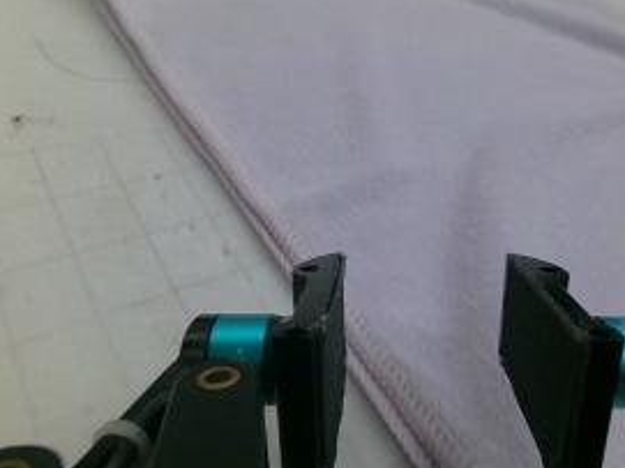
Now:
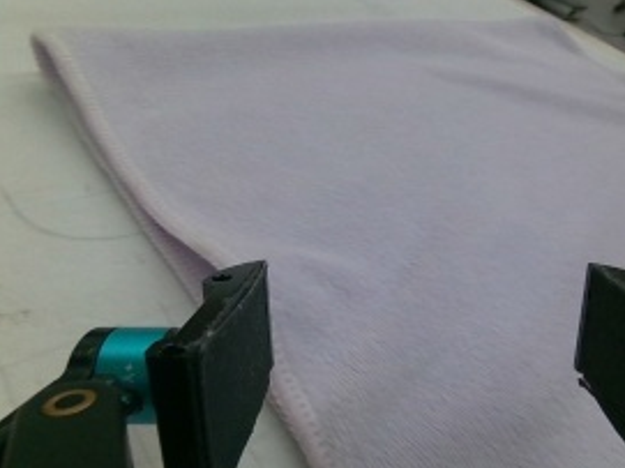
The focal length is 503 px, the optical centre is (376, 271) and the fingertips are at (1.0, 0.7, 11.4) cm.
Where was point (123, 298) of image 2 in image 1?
[126, 118]
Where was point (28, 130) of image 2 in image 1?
[57, 1]
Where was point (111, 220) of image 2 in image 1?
[120, 68]
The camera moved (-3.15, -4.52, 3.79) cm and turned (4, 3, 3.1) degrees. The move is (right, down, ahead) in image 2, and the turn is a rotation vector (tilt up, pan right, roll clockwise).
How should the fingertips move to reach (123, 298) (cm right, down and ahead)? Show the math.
Same point in image 1: (126, 118)
Lens distortion: small
With the camera's turn undone = (126, 118) rotated by (-4, -3, -3.1) degrees = (90, 166)
Disparity in y = 166 - 298 = -132 px
Pixels from centre = 166 - 271 = -105 px
Depth = (focal length × move down - pixels from centre × move ahead) / disparity = (503 × (-4.52) - (-105) × 3.79) / (-132) = (-2273.56 - (-397.95)) / (-132) = -1875.61 / (-132) = 14.2 cm
Right of the camera = (x - centre x) × depth / focal length = (123 - 376) × 14.2 / 503 = -7.1 cm
Down from the camera = (y - centre y) × depth / focal length = (298 - 271) × 14.2 / 503 = 0.8 cm
From the fingertips = (right, down, depth) - fingertips = (-7.1, 0.8, 14.2) - (1.0, 0.7, 11.4) = (-8.1, 0.1, 2.8) cm
Would closing now pinch that exact spot? no
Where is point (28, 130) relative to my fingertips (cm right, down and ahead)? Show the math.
Same point in image 1: (57, 1)
Lens distortion: small
With the camera's turn undone = (57, 1) rotated by (-4, -3, -3.1) degrees = (17, 54)
Disparity in y = 54 - 130 = -76 px
Pixels from centre = 54 - 271 = -217 px
Depth = (focal length × move down - pixels from centre × move ahead) / disparity = (503 × (-4.52) - (-217) × 3.79) / (-76) = (-2273.56 - (-822.43)) / (-76) = -1451.13 / (-76) = 19.1 cm
Right of the camera ≈ -13.4 cm
Down from the camera ≈ -5.5 cm
From the fingertips = (right, down, depth) - fingertips = (-13.4, -5.5, 19.1) - (1.0, 0.7, 11.4) = (-14.4, -6.2, 7.7) cm
Would closing now pinch that exact spot? no
